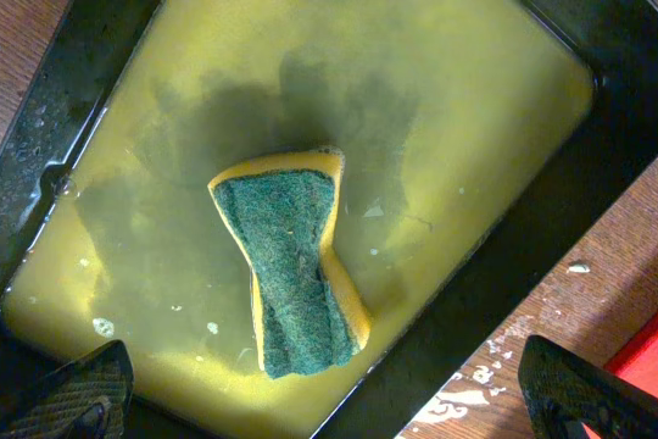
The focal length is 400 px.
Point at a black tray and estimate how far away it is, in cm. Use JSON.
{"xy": [637, 53], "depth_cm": 14.3}
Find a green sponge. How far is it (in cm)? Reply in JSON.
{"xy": [274, 194], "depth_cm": 14.7}
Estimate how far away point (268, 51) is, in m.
0.160
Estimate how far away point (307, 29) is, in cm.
15.8
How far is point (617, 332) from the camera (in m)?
0.217
